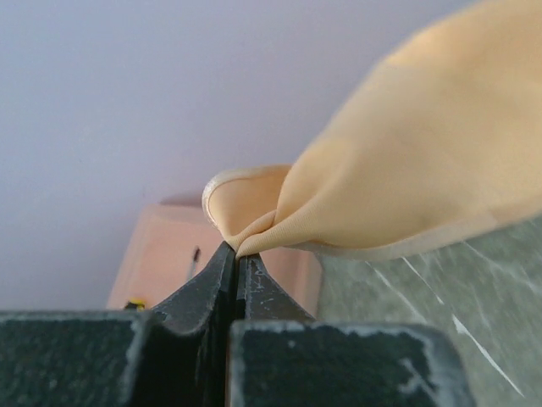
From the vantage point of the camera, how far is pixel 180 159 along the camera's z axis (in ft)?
1.498

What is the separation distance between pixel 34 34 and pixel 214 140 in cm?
21.7

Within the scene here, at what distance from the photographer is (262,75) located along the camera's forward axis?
425 mm

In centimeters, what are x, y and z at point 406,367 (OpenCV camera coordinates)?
(1.2, 1.4, 3.2)

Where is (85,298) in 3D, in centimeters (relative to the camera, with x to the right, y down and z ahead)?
(-28.9, 14.8, 55.4)

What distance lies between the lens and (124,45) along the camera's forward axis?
0.332 m

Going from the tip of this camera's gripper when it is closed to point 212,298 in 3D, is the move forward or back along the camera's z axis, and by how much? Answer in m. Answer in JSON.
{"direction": "back", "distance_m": 0.062}

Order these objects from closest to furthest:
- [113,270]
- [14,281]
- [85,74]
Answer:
[85,74] → [14,281] → [113,270]

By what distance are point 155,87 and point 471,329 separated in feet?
1.498

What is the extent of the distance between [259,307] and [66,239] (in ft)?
1.513

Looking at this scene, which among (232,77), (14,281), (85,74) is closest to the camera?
(85,74)

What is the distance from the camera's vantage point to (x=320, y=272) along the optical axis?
1.766ft

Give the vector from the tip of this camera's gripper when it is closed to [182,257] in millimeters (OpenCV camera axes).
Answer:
(-86, 41, 254)

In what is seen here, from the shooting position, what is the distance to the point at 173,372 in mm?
43

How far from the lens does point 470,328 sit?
0.445 m

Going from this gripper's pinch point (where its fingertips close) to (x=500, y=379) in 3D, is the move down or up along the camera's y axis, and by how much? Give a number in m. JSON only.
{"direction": "down", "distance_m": 0.178}

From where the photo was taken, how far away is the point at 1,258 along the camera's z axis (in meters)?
0.433

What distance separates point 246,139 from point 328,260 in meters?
0.221

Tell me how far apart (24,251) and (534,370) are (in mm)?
610

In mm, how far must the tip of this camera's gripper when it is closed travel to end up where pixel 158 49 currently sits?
279

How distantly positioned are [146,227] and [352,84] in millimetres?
331

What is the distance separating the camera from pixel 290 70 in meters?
0.438

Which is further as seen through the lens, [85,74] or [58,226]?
[58,226]

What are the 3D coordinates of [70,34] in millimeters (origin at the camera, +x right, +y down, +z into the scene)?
(-172, -146, 306)

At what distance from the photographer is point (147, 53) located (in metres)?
0.347

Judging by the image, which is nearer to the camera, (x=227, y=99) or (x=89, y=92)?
(x=89, y=92)
